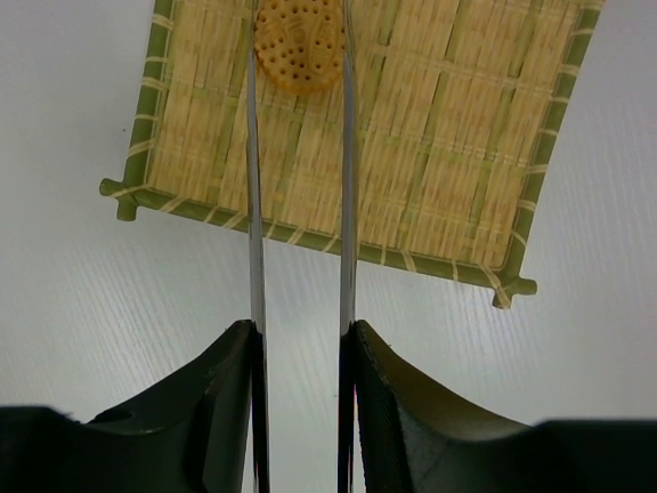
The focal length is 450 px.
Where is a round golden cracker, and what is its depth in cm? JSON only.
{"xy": [298, 33], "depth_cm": 21.0}
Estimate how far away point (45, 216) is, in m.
0.244
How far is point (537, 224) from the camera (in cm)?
24.7
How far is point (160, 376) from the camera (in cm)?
26.5
